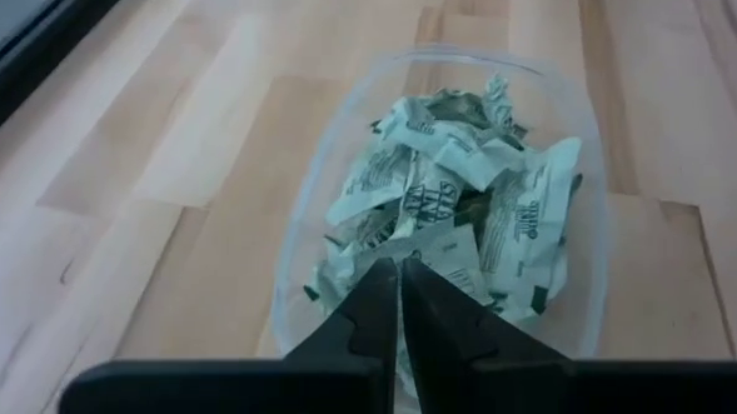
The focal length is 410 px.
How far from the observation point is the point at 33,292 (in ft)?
0.552

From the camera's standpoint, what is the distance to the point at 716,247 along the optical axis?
0.565ft

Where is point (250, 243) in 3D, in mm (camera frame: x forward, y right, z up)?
(179, -52, -16)

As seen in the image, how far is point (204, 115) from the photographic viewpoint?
0.724 ft

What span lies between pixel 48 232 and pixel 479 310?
0.660 feet

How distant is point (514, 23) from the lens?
258mm

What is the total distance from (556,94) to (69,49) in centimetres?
29.9

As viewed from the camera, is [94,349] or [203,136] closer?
[94,349]

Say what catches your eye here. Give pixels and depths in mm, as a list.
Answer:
- tub (459, 214): 134 mm

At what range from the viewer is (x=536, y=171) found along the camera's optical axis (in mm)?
138

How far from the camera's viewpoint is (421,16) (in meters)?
0.264

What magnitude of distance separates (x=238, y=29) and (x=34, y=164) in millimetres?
141

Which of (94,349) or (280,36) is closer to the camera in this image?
(94,349)

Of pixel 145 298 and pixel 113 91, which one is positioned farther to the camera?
pixel 113 91

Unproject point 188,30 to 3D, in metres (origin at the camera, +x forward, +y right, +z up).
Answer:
(0.262, -0.118, 0.116)

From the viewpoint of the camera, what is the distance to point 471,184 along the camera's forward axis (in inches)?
5.38

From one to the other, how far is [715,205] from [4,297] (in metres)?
0.313

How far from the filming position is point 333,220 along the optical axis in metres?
0.154
